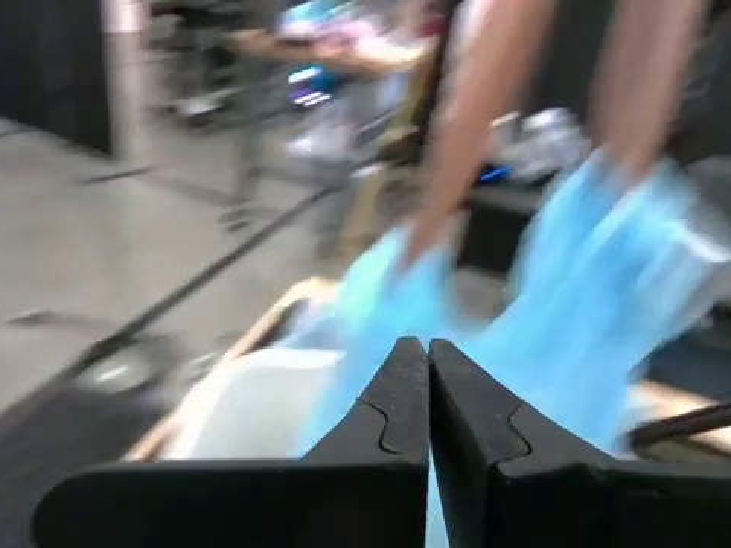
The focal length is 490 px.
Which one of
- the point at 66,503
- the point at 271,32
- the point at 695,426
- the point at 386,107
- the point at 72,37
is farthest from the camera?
the point at 72,37

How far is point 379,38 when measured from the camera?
248.9cm

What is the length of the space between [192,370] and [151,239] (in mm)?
1051

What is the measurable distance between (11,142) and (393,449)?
4214mm

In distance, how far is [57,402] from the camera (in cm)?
90.5

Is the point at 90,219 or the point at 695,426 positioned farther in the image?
the point at 90,219

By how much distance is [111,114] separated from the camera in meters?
3.154

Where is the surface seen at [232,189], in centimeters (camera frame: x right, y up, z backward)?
(-86.2, 54.8, -325.1)

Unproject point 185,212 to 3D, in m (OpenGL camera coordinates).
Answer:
(-1.038, 0.355, -2.893)

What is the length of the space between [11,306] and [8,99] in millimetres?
2037

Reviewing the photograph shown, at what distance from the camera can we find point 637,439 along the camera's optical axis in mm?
633

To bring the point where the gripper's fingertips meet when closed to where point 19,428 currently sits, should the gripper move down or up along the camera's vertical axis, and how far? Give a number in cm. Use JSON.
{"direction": "down", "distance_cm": 24.1}

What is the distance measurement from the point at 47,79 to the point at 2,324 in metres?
1.974

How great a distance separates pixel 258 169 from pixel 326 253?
58.6 centimetres

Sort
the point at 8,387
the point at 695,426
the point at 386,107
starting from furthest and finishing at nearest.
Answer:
the point at 386,107, the point at 8,387, the point at 695,426

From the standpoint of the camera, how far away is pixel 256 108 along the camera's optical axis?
2.502 meters

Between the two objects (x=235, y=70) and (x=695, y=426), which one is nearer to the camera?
(x=695, y=426)

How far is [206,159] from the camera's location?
3657mm

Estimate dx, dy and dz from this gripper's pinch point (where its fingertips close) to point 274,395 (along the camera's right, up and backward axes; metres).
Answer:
(-0.066, -0.049, -0.173)

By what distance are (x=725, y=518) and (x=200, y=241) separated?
276.4 cm

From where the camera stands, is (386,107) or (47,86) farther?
(47,86)

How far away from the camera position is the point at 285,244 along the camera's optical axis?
107.78 inches

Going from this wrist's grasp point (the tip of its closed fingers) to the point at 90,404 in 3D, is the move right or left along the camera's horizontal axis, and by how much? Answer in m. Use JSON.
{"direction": "left", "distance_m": 0.512}

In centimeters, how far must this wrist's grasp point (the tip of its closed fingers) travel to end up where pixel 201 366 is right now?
187.0

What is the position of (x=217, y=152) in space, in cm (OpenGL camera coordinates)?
(-111.8, 91.4, -378.3)

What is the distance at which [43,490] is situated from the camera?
29.72 inches

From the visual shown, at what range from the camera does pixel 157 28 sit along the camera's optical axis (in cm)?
393.6
